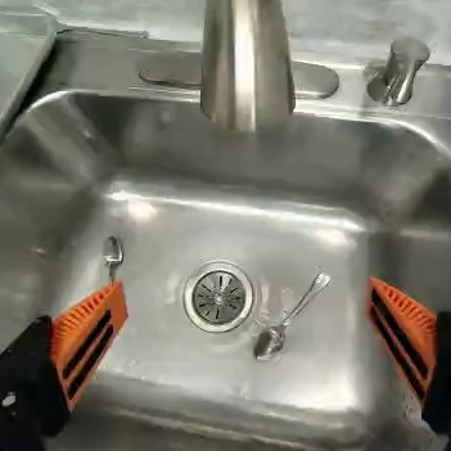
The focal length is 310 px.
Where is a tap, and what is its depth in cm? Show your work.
Location: (247, 36)
Edges: (204, 14), (283, 14)
Size in the image = 283 - 204 = 79 px
Real size ~ 4.1 cm
Distance from the camera = focal length * real size / size in the image = 310 * 4.1 / 79 = 16.1 cm
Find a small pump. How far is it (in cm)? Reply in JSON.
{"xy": [402, 73], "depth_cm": 34.1}
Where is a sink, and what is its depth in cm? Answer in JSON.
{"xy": [244, 405], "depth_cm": 43.8}
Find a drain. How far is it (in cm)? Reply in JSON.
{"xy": [217, 296], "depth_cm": 50.9}
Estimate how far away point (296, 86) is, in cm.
38.4
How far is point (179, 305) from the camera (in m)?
0.504
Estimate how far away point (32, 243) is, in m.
0.422
